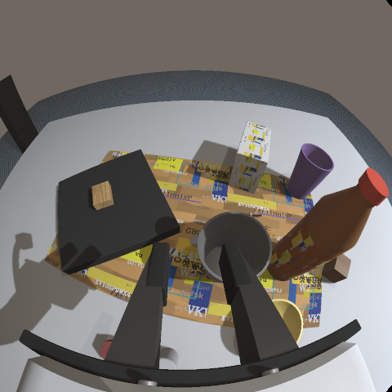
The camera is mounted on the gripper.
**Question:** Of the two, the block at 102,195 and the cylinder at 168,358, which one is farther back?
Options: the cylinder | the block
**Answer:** the block

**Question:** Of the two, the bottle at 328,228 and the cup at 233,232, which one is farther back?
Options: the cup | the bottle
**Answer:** the cup

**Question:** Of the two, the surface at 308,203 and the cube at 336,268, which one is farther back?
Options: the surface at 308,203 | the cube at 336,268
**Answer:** the surface at 308,203

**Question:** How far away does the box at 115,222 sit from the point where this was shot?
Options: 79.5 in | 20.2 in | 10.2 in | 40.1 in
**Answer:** 10.2 in

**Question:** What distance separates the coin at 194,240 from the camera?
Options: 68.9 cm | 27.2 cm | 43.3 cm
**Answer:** 27.2 cm

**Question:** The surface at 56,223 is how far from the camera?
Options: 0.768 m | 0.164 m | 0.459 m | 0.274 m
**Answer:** 0.274 m

